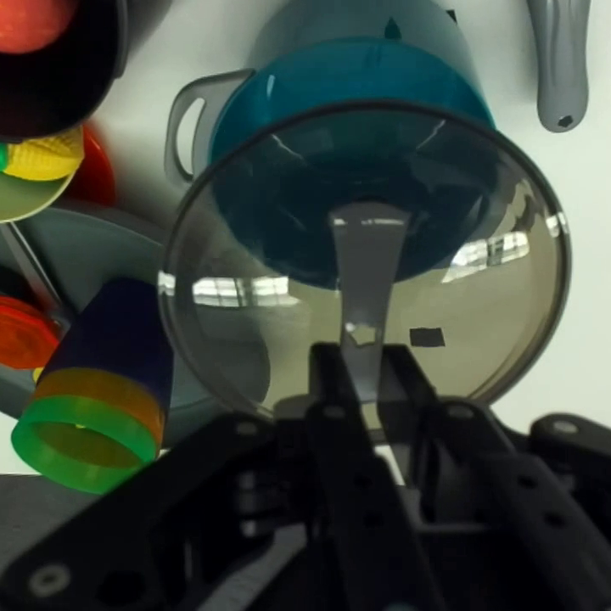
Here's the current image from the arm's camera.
Keeping the grey handle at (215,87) visible while masking the lid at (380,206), from which side of the image should a card slide in: left or right?
Right
Does a band rising from the image's bottom edge touch the lid before it touches the grey handle?
Yes
Suppose the grey handle leans over sideways onto the lid. Which side of the grey handle should be propped, right or left, camera's view?
Right
Sorting objects by depth in ascending order, with depth measured from the camera, which comes last, the lid or the grey handle?
The grey handle
